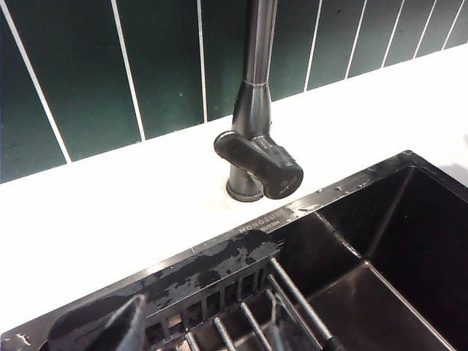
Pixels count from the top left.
How far the fingers are from the faucet seen at 264,170? Answer in meters.
My estimate: 0.191 m.
